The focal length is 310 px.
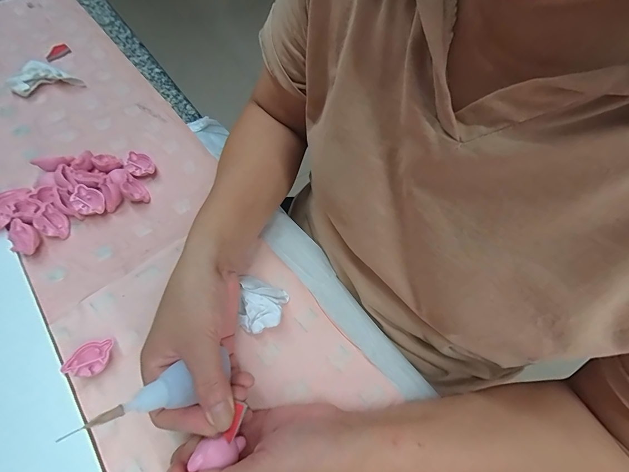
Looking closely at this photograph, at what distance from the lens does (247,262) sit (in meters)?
0.322

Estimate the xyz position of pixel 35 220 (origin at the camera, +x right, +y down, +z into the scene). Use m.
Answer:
(-0.276, -0.015, 0.310)

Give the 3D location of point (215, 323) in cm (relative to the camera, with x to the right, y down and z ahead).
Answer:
(-7.1, 6.3, 22.5)

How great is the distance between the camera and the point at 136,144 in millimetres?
385

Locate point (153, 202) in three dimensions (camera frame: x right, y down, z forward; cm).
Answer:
(-18.1, -3.8, 35.1)

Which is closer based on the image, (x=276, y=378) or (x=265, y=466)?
(x=265, y=466)

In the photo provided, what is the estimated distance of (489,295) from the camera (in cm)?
19.3

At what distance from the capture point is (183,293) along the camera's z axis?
0.739ft

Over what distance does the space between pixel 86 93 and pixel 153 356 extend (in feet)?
1.300

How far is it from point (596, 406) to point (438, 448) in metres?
0.117

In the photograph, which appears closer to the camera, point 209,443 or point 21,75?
point 209,443

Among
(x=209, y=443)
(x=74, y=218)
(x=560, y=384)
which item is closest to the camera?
(x=209, y=443)

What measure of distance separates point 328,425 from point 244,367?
96 mm

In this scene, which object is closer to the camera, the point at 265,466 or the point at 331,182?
the point at 265,466

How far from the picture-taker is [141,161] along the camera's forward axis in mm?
360

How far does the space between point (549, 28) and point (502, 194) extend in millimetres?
76

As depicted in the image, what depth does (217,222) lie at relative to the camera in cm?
26.1

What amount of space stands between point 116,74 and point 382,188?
44.4 centimetres

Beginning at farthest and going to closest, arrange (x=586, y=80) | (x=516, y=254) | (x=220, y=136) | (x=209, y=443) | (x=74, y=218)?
(x=220, y=136), (x=74, y=218), (x=209, y=443), (x=516, y=254), (x=586, y=80)

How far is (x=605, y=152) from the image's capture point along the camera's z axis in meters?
0.133

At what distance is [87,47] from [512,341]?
63.7 centimetres

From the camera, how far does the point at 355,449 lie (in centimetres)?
21.1

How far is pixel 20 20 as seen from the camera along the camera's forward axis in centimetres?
48.7
